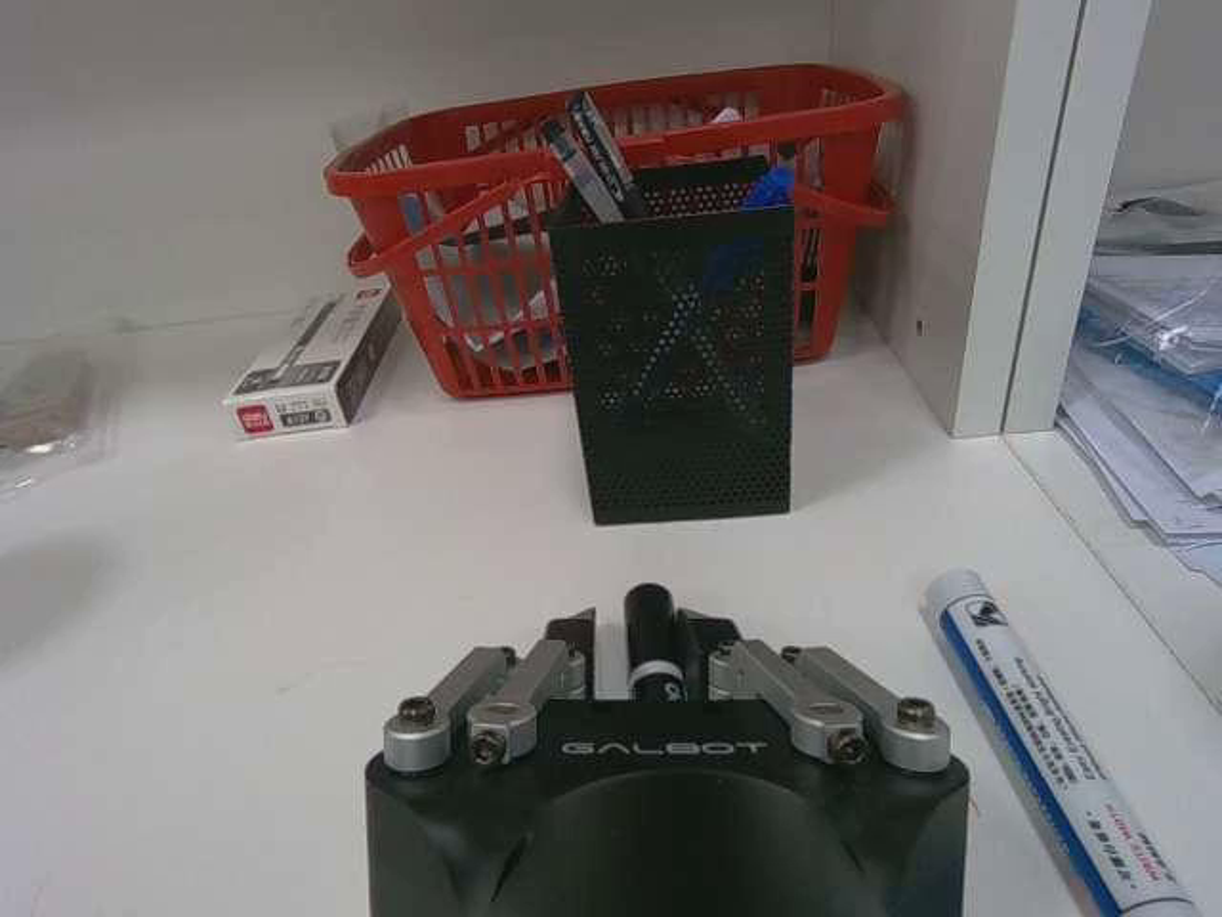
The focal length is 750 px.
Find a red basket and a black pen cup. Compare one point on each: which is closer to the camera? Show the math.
Red basket: at (440, 193), depth ≈ 30.2 cm
Black pen cup: at (686, 360), depth ≈ 23.7 cm
Comparison: 23.7 < 30.2
Closer: black pen cup
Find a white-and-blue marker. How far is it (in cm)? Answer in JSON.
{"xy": [1032, 726], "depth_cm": 16.9}
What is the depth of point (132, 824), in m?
0.194
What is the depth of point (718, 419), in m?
0.249
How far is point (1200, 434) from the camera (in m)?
0.246
